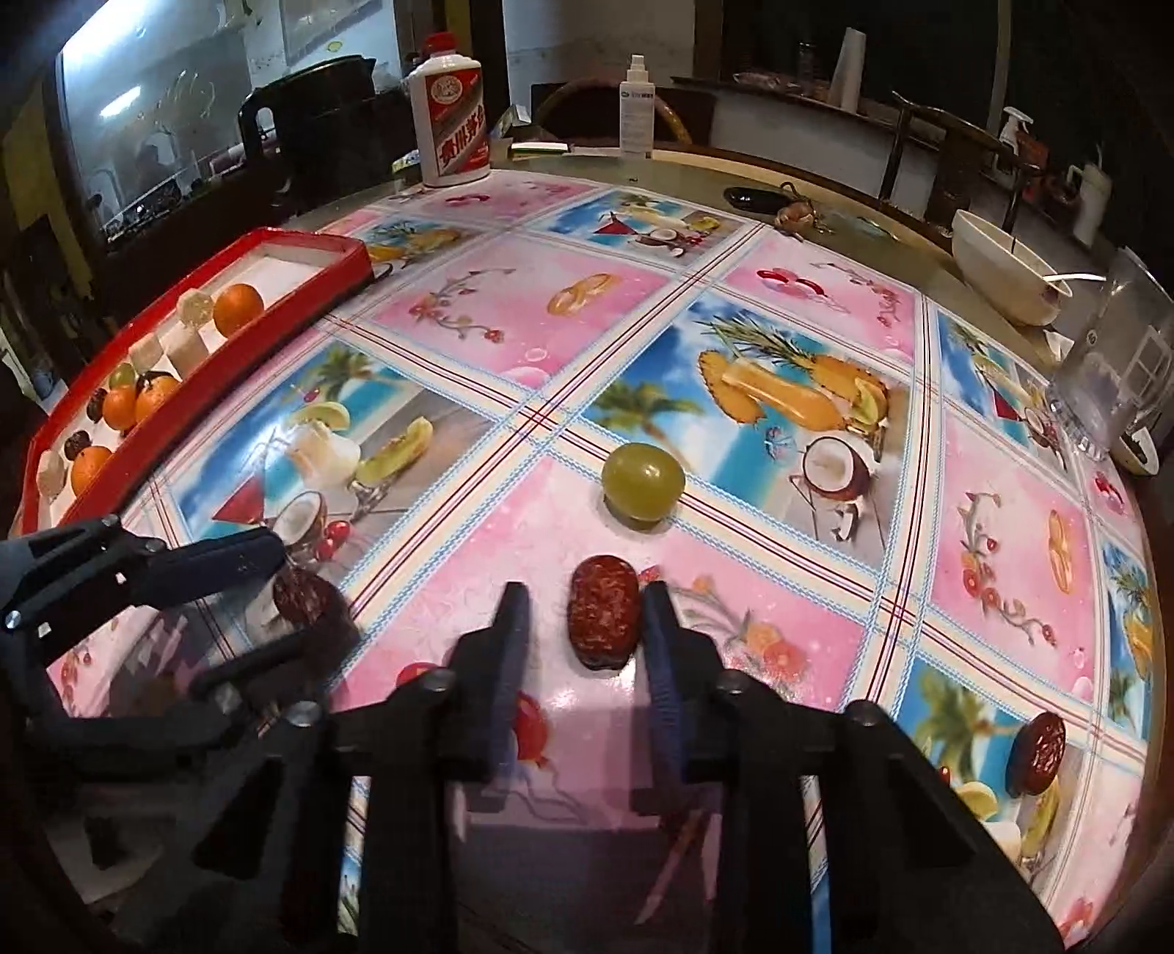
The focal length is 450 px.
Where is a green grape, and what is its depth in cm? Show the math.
Pixel: (644, 481)
Edges: (602, 469), (678, 502)
Size in pixels = sqrt((678 - 602)^2 + (502 - 469)^2) = 83 px
Real size: about 2.6 cm
Distance from the camera = focal length * real size / size in pixels = 450 * 2.6 / 83 = 14.1 cm
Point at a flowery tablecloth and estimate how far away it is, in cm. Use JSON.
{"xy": [808, 514], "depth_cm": 14.5}
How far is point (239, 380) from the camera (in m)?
0.20
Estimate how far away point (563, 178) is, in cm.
38.3
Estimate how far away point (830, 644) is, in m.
0.12
